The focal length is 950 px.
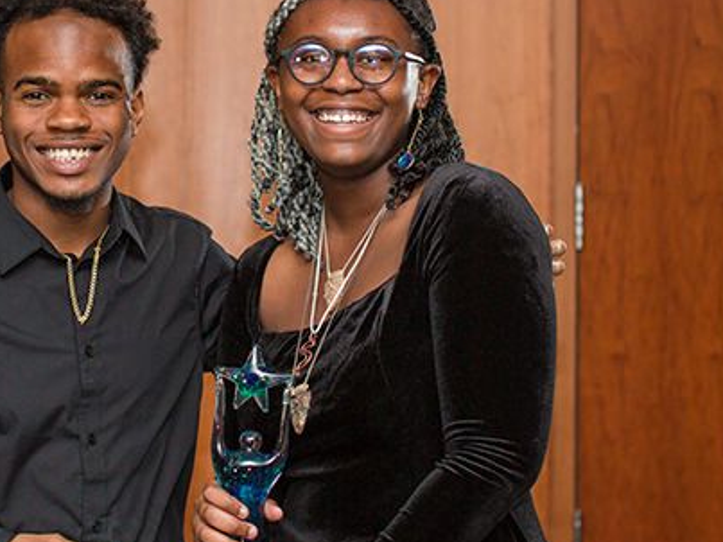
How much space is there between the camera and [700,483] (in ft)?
8.83

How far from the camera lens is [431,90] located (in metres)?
1.40

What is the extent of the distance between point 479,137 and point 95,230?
129cm

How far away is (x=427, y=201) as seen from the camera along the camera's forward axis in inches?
48.8

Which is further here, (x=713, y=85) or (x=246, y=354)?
(x=713, y=85)

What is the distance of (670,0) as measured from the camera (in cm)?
272

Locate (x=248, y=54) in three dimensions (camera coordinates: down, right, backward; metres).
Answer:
(-0.58, -0.30, -2.55)

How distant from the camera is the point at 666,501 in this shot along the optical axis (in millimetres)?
2679

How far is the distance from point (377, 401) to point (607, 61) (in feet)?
5.72

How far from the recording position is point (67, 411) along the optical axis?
1.49m

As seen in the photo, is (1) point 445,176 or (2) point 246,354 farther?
(2) point 246,354

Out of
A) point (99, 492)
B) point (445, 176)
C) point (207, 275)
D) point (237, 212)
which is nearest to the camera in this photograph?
point (445, 176)

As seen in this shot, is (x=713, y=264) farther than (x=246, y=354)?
Yes

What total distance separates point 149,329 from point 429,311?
23.9 inches

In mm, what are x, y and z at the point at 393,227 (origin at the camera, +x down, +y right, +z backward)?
(-60, 42, -1327)

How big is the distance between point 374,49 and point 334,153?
0.15 metres

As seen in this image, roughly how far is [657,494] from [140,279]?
66.1 inches

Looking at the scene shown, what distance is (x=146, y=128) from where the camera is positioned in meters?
2.53

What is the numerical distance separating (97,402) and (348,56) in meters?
0.68

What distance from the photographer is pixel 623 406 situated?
105 inches

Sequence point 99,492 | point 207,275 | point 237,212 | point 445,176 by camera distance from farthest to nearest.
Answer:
point 237,212, point 207,275, point 99,492, point 445,176

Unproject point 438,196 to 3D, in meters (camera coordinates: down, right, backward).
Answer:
(-0.09, 0.09, -1.23)

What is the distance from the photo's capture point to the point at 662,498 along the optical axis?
268 cm
